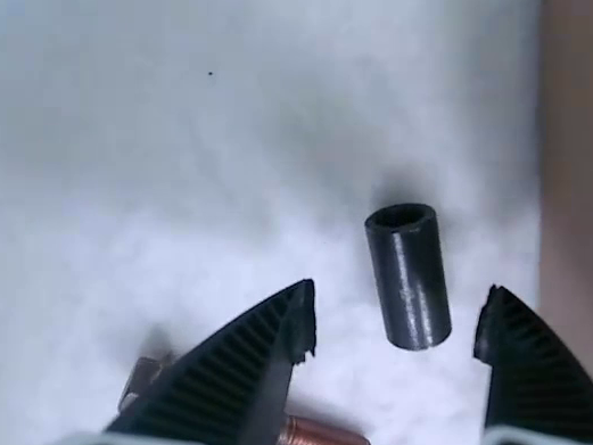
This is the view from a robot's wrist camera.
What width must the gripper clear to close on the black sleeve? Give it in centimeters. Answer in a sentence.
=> For the black sleeve, the width is 1.7 centimetres.
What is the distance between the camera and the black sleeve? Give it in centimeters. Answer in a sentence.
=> The depth of the black sleeve is 12.2 centimetres.
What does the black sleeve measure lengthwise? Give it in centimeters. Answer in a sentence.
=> In real life, the black sleeve is about 3.7 centimetres long.
